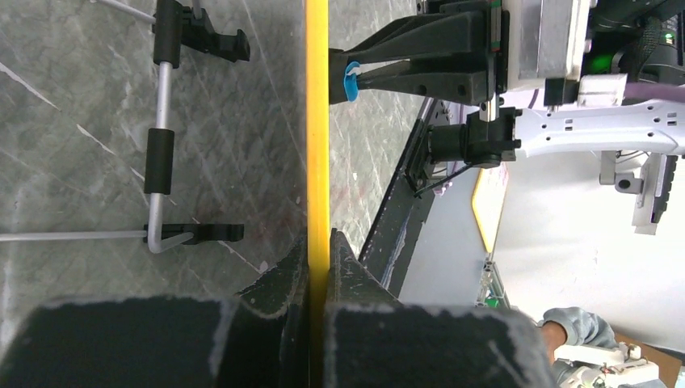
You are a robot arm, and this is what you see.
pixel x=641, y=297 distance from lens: 1.237 m
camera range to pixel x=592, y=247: 1.208 m
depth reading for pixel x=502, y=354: 0.031 m
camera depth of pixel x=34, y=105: 0.199 m
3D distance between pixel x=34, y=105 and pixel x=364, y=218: 0.351 m
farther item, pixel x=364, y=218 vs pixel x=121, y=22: pixel x=364, y=218
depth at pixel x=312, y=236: 0.100 m
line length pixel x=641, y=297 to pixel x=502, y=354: 1.645 m
